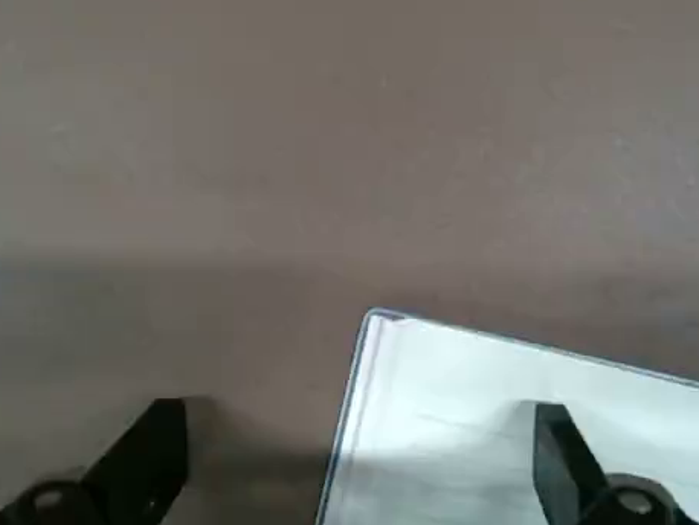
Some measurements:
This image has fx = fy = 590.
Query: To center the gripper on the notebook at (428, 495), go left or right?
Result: right
